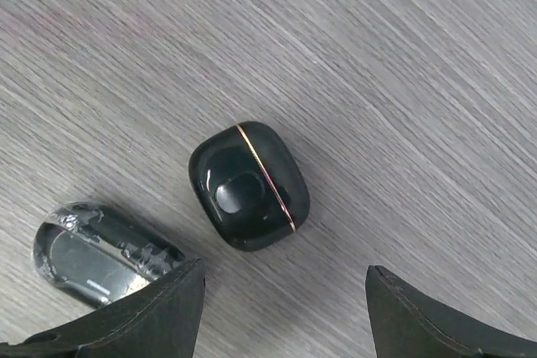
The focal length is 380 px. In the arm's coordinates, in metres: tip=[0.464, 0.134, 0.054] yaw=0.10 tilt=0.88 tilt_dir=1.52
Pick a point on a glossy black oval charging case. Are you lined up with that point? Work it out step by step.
Glossy black oval charging case: at (248, 184)
Spot straight below the gripper: (271, 264)
Error right in the image ≈ -0.014 m
Error up in the image ≈ 0.036 m
Image right, in the arm's axes = (cos(yaw), sin(yaw)) = (cos(0.10), sin(0.10)) = (0.995, 0.100)
Image up, in the arm's axes = (-sin(yaw), cos(yaw)) = (-0.100, 0.995)
Move = error right · image right + error up · image up = -0.014 · (0.995, 0.100) + 0.036 · (-0.100, 0.995) = (-0.018, 0.034) m
Goal = tip + move = (0.464, 0.134) + (-0.018, 0.034) = (0.446, 0.168) m
Length of the move = √((-0.018)² + 0.034²) = 0.038 m
Lined up (within 0.02 m)? 0.038 ≥ 0.02, so no
